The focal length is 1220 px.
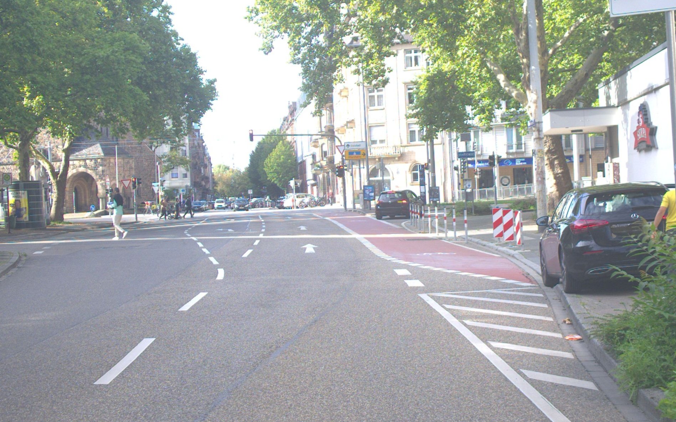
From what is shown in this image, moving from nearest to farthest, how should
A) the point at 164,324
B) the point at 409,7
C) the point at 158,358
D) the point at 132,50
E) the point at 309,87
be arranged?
1. the point at 158,358
2. the point at 164,324
3. the point at 409,7
4. the point at 309,87
5. the point at 132,50

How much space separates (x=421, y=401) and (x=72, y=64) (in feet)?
179

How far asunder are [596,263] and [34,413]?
869 cm

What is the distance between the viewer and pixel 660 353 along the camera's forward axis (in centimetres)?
850

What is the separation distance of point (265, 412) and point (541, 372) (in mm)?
2807

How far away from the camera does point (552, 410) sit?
832 centimetres

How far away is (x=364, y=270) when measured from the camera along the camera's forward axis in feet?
76.6

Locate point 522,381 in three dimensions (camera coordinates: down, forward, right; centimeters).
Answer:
(132, 955, 144)

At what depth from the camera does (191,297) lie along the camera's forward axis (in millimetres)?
17928

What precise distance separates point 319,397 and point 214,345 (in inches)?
124

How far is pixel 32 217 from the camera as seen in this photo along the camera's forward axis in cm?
6891

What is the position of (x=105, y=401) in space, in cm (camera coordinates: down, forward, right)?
(139, 893, -170)

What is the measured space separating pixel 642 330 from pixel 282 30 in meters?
38.3

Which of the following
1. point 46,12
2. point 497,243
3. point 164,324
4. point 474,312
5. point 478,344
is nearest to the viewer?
point 478,344

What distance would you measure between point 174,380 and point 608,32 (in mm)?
29233

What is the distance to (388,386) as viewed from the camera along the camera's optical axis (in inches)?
376

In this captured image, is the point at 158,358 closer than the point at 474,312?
Yes

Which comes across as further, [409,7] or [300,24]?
[300,24]

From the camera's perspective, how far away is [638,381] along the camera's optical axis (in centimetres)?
851

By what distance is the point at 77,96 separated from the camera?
203 feet

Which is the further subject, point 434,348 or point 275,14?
point 275,14

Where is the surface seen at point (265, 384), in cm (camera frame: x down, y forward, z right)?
(136, 962, -57)

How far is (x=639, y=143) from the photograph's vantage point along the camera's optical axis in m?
34.4
